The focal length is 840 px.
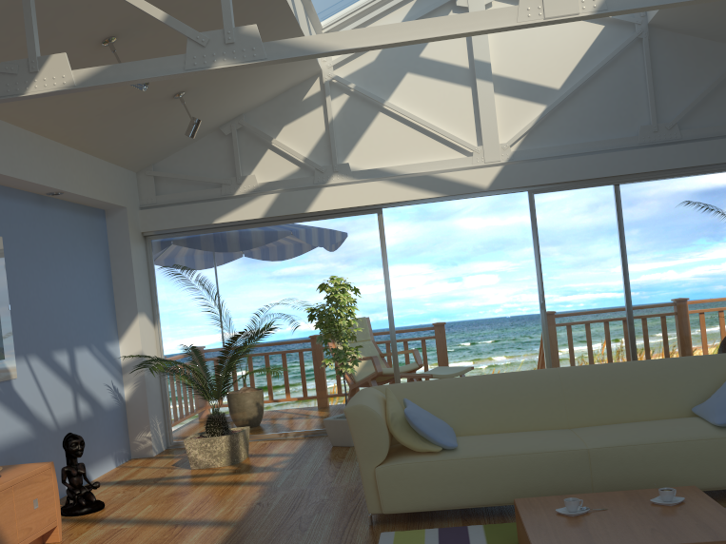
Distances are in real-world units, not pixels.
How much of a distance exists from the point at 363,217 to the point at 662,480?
13.1ft

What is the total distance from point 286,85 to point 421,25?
13.4ft

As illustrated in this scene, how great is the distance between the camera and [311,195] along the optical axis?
24.6 feet

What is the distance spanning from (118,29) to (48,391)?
2.58 metres

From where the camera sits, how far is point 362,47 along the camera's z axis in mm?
3526

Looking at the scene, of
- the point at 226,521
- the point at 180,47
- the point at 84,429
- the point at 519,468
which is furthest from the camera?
the point at 84,429

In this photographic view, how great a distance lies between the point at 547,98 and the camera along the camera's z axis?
24.4ft

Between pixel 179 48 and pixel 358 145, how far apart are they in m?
2.33

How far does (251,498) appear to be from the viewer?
5.29m

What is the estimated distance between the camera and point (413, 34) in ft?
11.6

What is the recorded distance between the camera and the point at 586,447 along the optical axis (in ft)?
14.1

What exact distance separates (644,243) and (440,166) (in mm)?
1865

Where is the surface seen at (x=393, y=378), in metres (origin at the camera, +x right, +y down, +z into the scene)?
(0.27, 0.96, 7.53)

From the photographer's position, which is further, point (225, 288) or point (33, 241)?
point (225, 288)

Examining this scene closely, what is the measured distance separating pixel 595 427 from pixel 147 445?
4.13 meters

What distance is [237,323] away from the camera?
25.1 feet

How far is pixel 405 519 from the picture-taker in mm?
4459

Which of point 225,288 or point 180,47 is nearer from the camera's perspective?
point 180,47

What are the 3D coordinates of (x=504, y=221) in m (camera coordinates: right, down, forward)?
(2.31, -0.83, 13.96)

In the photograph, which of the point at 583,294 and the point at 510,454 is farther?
the point at 583,294

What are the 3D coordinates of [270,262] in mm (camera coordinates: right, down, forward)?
(-839, -81, 7645)

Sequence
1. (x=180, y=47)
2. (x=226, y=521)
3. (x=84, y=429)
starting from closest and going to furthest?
(x=226, y=521) < (x=180, y=47) < (x=84, y=429)

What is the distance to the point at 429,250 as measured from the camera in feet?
46.1
